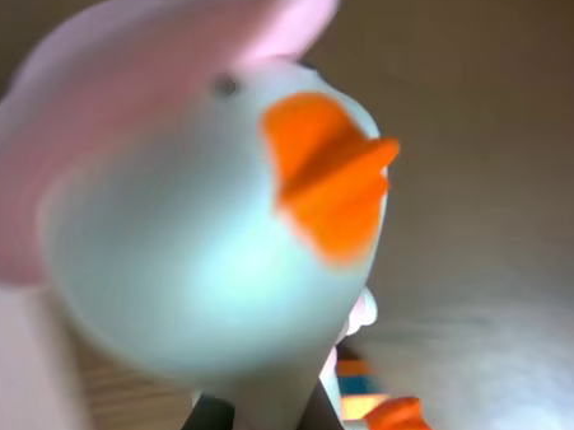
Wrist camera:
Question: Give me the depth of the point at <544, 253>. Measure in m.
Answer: approximately 0.28 m

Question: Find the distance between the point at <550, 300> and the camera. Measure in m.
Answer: approximately 0.28 m

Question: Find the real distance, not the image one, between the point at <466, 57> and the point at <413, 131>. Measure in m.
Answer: approximately 0.06 m

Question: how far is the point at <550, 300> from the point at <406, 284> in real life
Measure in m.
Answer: approximately 0.09 m

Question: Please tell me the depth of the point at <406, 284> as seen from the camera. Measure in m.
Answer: approximately 0.29 m

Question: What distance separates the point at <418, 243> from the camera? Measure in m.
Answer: approximately 0.29 m

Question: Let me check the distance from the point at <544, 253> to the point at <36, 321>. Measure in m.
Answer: approximately 0.35 m

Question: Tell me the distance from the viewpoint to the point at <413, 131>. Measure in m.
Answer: approximately 0.28 m

